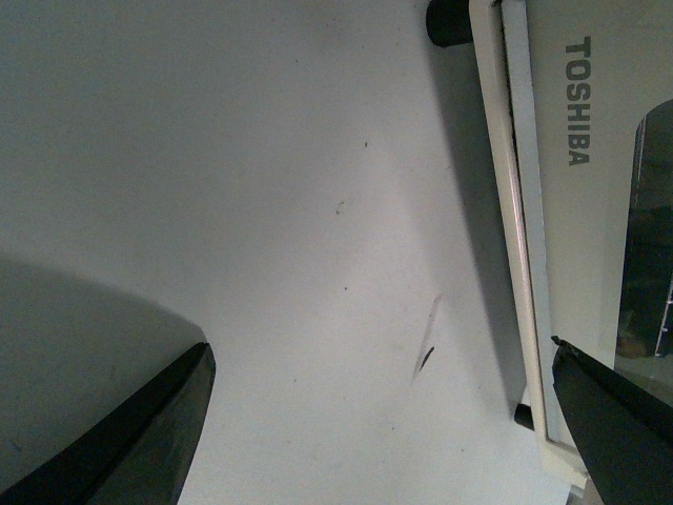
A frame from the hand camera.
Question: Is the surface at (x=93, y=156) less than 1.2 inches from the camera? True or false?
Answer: false

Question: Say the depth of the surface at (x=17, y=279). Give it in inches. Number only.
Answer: 2.7

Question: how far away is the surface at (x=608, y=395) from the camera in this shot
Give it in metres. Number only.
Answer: 0.080

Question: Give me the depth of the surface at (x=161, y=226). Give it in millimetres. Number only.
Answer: 84

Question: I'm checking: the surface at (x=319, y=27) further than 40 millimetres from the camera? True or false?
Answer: true

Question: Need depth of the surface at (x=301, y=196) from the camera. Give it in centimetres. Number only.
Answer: 11.0

